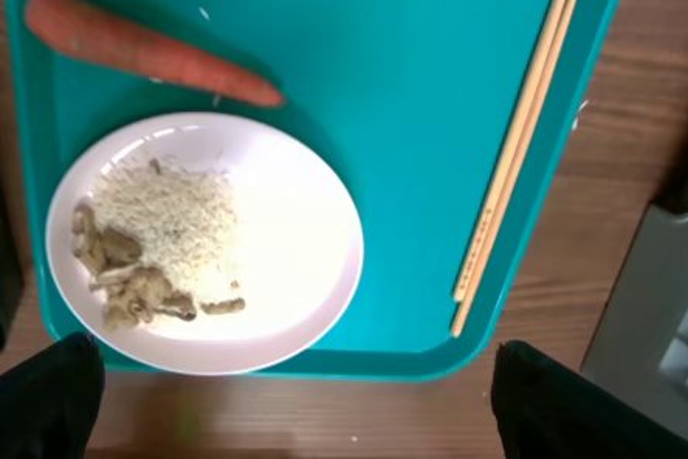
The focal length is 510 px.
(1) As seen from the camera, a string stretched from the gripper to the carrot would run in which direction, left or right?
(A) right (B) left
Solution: (B)
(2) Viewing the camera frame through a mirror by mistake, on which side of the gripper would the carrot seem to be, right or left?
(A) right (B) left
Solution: (A)
